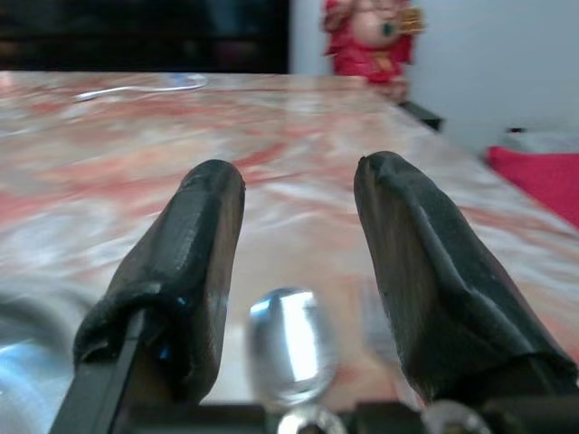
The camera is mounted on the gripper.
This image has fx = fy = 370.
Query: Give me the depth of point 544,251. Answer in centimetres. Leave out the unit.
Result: 26.3
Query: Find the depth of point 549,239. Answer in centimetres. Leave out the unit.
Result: 27.7
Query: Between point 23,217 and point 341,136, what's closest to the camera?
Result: point 23,217
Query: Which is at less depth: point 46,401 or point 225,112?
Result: point 46,401
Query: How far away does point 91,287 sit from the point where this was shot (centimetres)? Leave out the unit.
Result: 21.3
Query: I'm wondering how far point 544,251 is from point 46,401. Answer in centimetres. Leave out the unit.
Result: 30.8
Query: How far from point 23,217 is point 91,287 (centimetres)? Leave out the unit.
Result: 11.4
